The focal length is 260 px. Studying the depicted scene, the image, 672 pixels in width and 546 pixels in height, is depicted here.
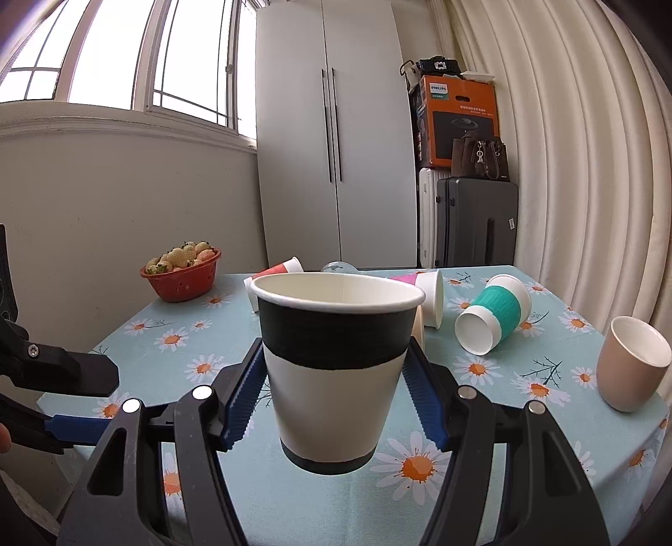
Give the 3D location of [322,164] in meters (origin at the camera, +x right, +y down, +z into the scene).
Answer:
(-0.065, -0.727, 1.516)

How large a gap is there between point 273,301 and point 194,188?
113.8 centimetres

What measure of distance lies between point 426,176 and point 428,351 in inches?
52.42

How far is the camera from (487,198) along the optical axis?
1.004 m

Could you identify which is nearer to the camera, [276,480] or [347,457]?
[347,457]

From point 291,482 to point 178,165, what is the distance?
109.5 centimetres

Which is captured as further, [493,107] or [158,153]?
[493,107]

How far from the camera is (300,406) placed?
0.091 metres

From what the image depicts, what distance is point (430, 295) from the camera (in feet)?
0.945

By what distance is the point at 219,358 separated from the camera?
28.5cm

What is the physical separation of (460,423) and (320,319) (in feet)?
0.185

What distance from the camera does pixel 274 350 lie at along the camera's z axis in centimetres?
9.0

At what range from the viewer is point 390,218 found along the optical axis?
160.0 cm

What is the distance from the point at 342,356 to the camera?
0.081 meters

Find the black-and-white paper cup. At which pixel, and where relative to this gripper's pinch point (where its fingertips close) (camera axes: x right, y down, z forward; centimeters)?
(337, 361), offset (0.0, -1.0, -4.8)

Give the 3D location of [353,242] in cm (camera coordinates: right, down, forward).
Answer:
(13.1, -24.6, 168.0)

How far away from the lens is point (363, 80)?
128.4cm

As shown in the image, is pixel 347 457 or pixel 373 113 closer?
pixel 347 457
